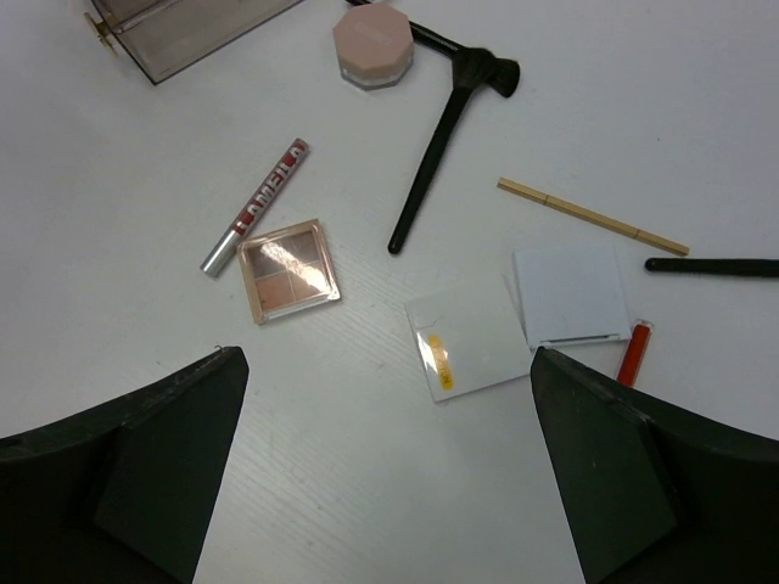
If the image is read out row by row starting from the top, is the square palette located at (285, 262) reached after the lip tube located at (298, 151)?
A. no
B. yes
-> B
To extend this photo's scene beyond the gripper, continuing away from the lip tube, should I add canvas on the left or right edge?
A. right
B. left
-> A
